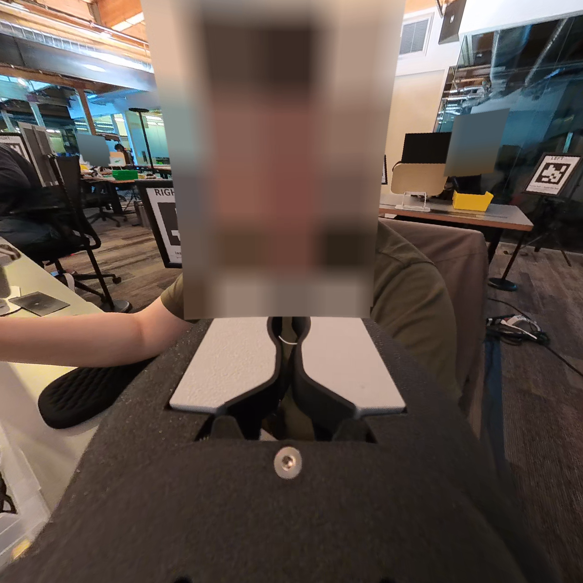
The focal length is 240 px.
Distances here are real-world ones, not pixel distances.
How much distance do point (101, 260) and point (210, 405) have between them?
3.51 metres

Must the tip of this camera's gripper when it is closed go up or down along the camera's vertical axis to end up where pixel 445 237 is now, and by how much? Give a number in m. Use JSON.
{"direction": "up", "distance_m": 0.101}

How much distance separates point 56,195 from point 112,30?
194.48 inches

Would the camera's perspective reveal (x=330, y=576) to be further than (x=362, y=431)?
No

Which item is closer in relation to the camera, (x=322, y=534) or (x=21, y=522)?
(x=322, y=534)

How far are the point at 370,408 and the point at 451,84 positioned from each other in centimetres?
532.0

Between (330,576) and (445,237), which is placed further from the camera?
(445,237)

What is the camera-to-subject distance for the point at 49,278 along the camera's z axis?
36.33 inches

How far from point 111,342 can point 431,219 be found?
1930 mm

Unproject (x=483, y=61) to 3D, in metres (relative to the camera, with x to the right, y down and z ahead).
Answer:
(2.613, -3.120, 3.322)

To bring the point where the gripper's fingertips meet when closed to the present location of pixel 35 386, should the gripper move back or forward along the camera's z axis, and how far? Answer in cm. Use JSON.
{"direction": "forward", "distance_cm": 31.5}

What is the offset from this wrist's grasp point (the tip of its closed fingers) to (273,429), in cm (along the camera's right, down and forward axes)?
(-3.3, 26.5, 31.0)

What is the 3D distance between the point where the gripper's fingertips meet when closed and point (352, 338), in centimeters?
6.7

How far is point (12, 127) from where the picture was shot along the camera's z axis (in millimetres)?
4720

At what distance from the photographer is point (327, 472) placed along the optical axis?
0.157 ft

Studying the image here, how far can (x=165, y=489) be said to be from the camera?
0.04m

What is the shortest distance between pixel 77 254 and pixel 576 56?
6.21 m

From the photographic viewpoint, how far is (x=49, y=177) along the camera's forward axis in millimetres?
1432

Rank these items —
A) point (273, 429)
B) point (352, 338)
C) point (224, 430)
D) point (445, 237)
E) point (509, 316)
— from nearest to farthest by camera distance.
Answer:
point (224, 430), point (352, 338), point (273, 429), point (445, 237), point (509, 316)

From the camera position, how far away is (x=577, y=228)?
3.13 metres

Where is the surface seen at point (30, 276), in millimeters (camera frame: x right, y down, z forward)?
(-993, -57, 932)

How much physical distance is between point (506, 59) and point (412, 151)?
3.41 metres

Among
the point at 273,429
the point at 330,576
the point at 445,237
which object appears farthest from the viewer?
the point at 445,237

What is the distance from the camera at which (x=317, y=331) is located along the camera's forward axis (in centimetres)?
8.8

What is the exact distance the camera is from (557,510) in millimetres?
875

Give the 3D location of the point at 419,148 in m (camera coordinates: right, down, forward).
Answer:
(0.788, -0.879, 1.502)

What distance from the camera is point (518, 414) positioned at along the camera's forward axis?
3.976 feet
